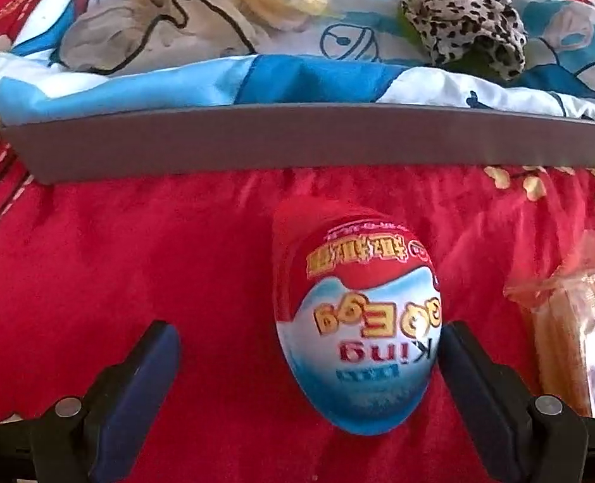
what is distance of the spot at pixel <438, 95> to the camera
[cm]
13.1 cm

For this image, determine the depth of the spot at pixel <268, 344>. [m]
0.125 m

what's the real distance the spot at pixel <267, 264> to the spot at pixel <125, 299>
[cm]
5.3 cm

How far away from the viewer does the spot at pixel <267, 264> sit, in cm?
13.8 cm

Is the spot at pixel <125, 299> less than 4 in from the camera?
no

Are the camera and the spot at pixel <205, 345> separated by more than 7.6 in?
no

